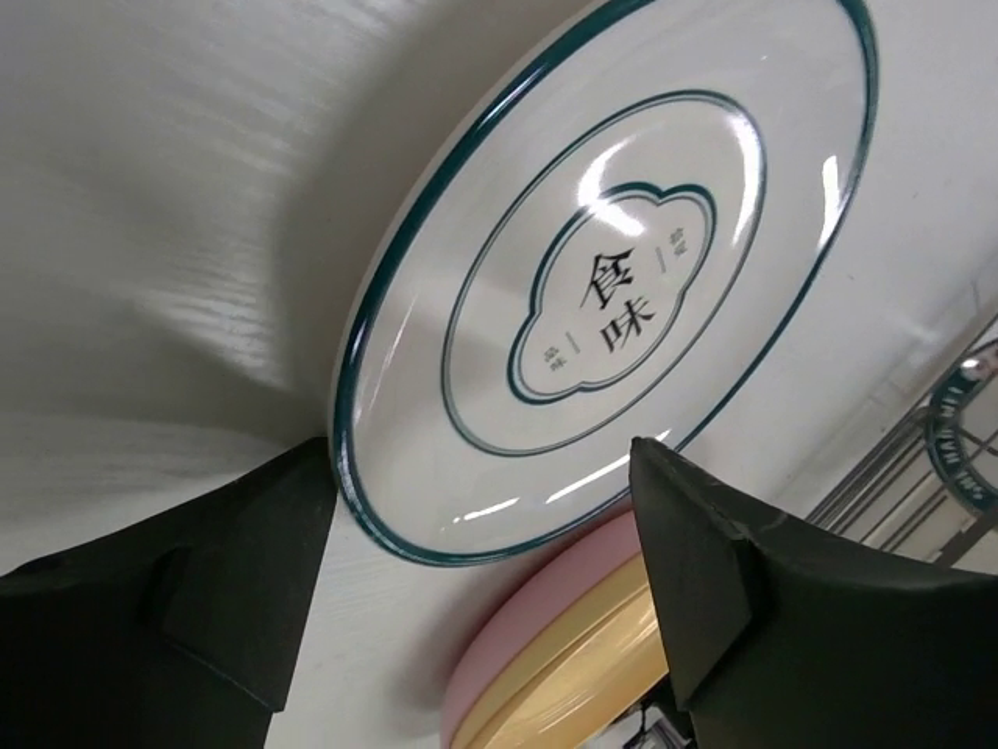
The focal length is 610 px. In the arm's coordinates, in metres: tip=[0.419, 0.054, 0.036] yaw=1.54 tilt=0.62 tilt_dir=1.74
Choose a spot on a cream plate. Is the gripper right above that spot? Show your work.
Cream plate: pixel (615, 237)
Going straight down, the gripper lands at: (442, 406)
Gap right in the image ≈ 0.054 m
Gap up in the image ≈ 0.033 m
Image right, in the arm's axes = (cos(yaw), sin(yaw)) = (cos(1.54), sin(1.54)) = (0.031, 1.000)
Image up, in the arm's axes = (-sin(yaw), cos(yaw)) = (-1.000, 0.031)
Move = gap right × image right + gap up × image up = 0.054 × (0.031, 1.000) + 0.033 × (-1.000, 0.031) = (-0.031, 0.055) m
New position = tip + move = (0.419, 0.054) + (-0.031, 0.055) = (0.388, 0.109) m
Distance to move = √((-0.031)² + 0.055²) = 0.063 m
Lined up (within 0.02 m)? 0.063 ≥ 0.02, so no
